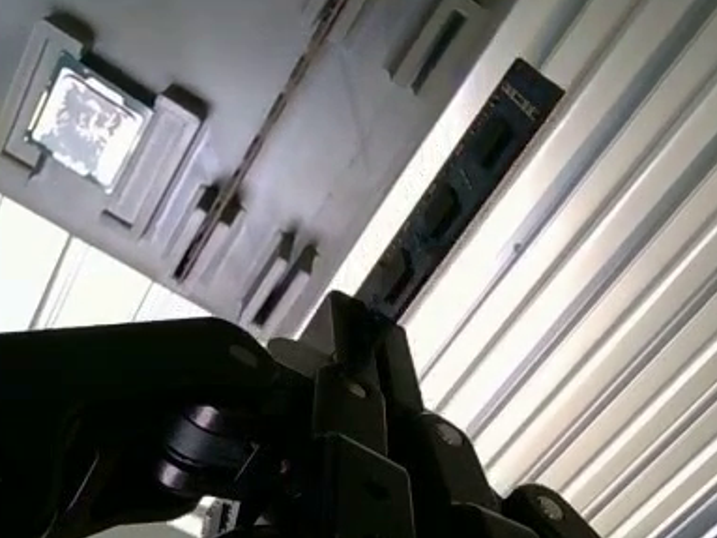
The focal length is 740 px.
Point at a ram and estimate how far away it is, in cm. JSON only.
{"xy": [467, 179], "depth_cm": 13.8}
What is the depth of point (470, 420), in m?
0.35
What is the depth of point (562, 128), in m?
0.28
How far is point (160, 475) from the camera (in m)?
0.10
